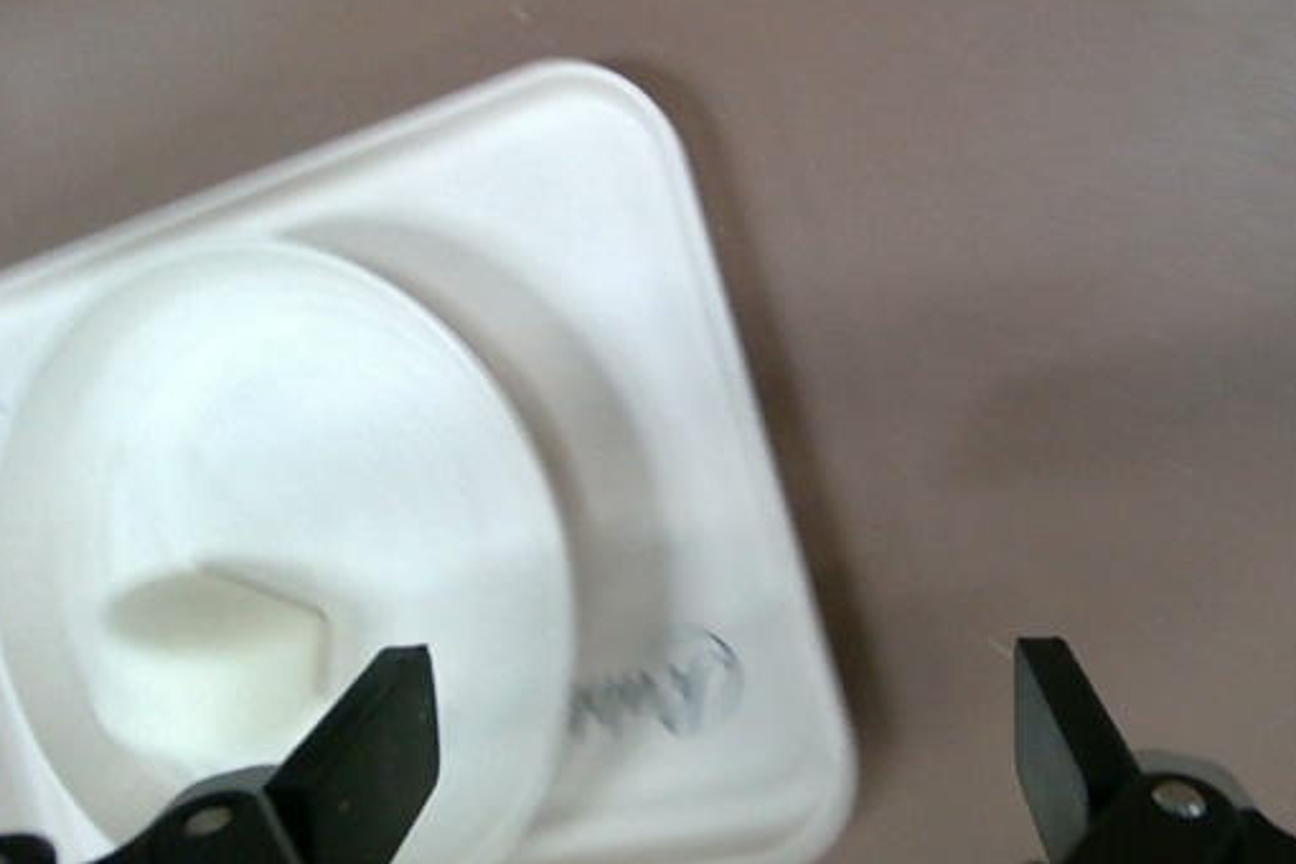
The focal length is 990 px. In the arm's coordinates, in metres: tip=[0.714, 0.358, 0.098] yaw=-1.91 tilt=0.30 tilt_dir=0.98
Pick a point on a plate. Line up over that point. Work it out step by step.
Plate: pixel (268, 476)
Spot straight below the gripper: (849, 518)
Gap right in the picture ≈ -0.179 m
Gap up in the picture ≈ 0.002 m
Picture right, in the arm's axes = (cos(yaw), sin(yaw)) = (cos(-1.91), sin(-1.91)) = (-0.333, -0.943)
Picture up, in the arm's axes = (-sin(yaw), cos(yaw)) = (0.943, -0.333)
Move = gap right × picture right + gap up × picture up = -0.179 × (-0.333, -0.943) + 0.002 × (0.943, -0.333) = (0.061, 0.168) m
Goal = tip + move = (0.714, 0.358) + (0.061, 0.168) = (0.775, 0.526) m
Length of the move = √(0.061² + 0.168²) = 0.179 m
Lined up already (within 0.02 m)? 0.179 ≥ 0.02, so no
